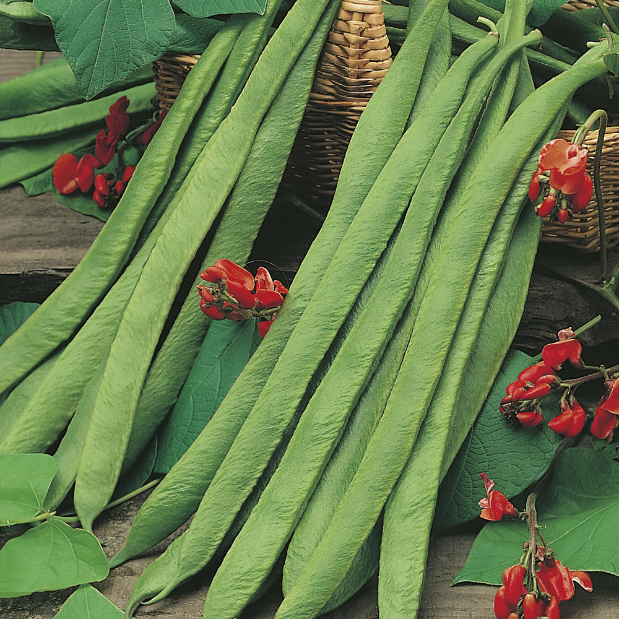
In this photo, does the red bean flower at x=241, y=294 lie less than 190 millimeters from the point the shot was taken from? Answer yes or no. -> No.
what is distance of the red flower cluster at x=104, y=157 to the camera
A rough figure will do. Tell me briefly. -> That's 579 millimeters.
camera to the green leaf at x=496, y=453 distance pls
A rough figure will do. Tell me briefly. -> It's 433 millimeters away.
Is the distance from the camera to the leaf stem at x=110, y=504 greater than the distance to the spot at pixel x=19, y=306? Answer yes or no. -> No.
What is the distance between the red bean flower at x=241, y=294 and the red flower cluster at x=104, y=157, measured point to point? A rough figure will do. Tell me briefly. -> Roughly 187 millimeters in a straight line.
